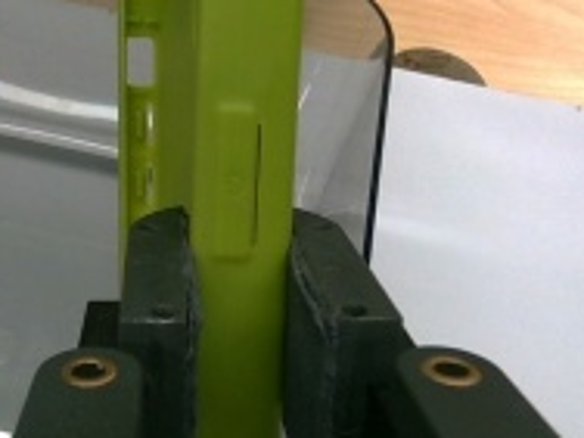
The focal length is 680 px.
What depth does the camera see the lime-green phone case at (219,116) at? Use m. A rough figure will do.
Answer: 0.07 meters
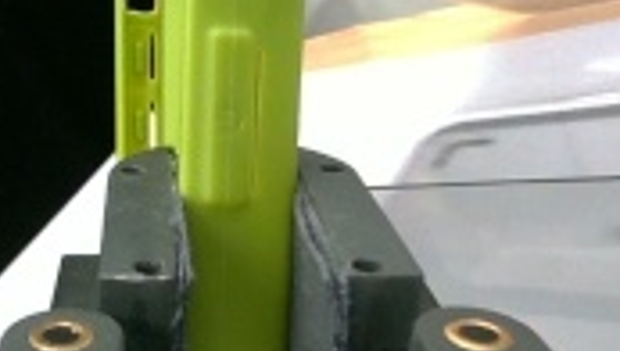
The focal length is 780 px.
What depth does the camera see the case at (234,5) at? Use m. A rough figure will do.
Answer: 0.08 meters
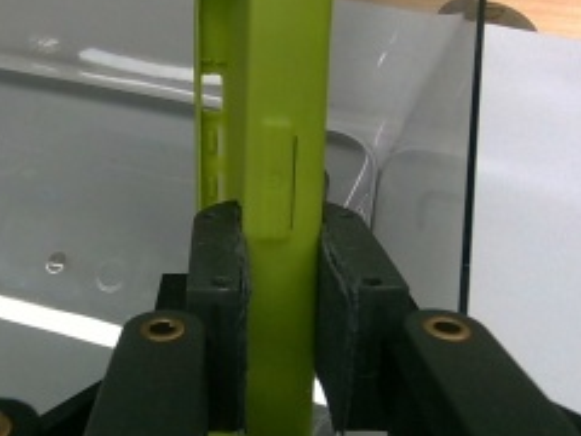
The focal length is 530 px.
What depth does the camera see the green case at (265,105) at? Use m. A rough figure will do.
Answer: 0.07 meters
